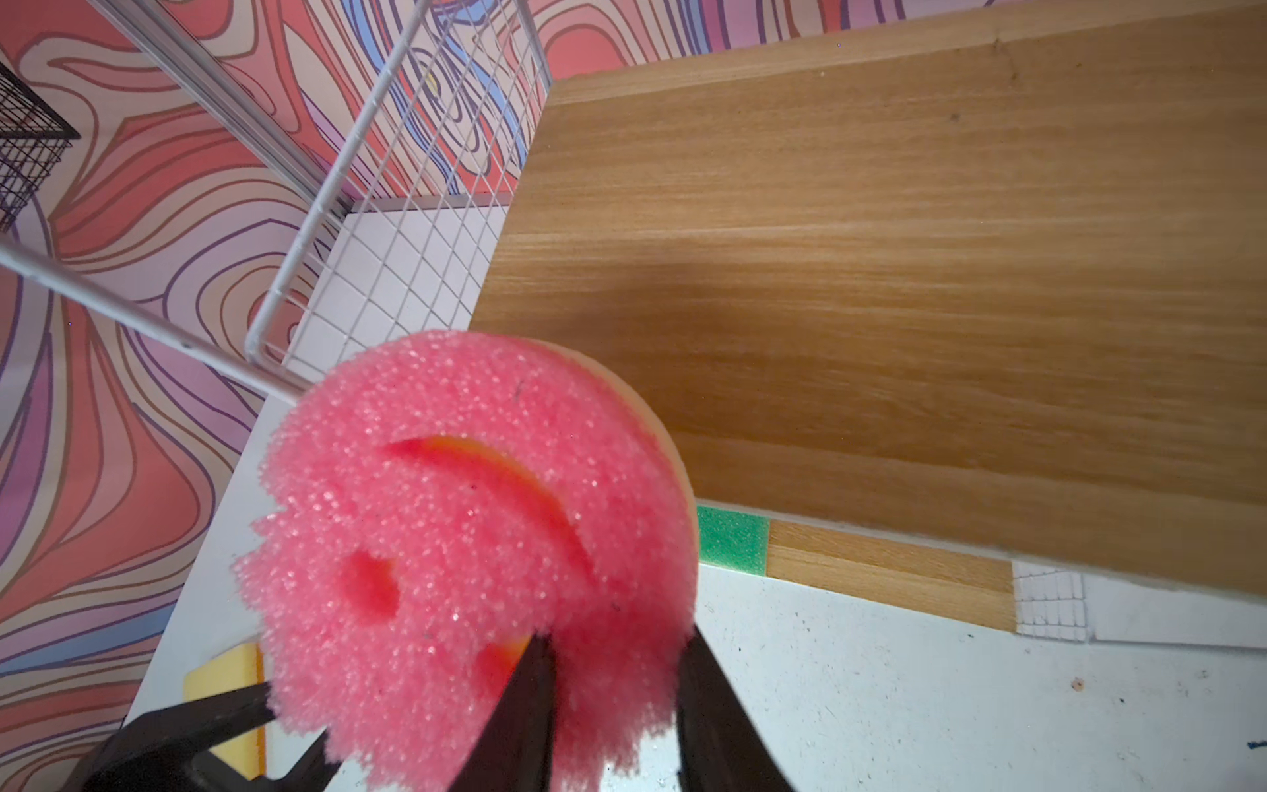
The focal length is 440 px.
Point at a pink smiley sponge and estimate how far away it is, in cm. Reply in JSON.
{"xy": [447, 536], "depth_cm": 9.2}
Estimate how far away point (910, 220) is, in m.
0.146
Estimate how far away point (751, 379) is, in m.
0.141
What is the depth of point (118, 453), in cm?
48.0
